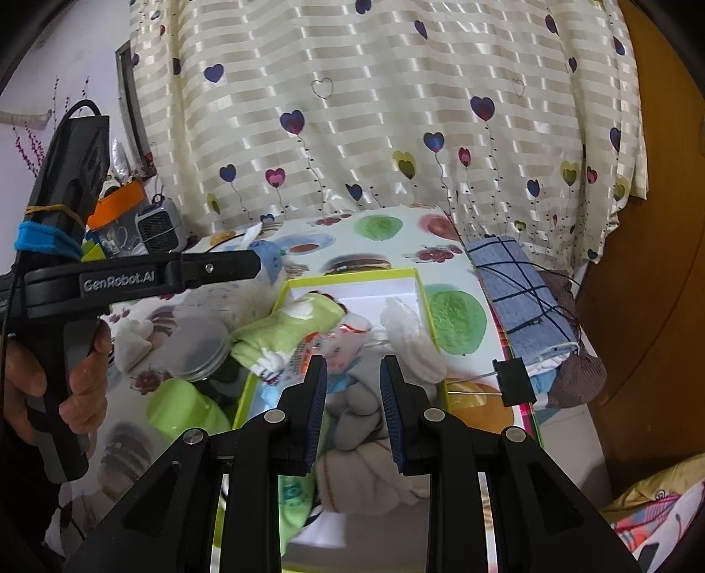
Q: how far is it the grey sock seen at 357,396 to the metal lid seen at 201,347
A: Just about 14.2 centimeters.
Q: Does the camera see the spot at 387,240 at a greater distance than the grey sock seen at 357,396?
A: Yep.
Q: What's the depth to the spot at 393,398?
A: Approximately 9.1 centimeters.
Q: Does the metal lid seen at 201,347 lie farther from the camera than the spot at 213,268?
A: Yep.
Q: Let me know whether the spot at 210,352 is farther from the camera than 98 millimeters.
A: Yep.
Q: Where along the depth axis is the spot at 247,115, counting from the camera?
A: Somewhere near 51.1 centimeters.
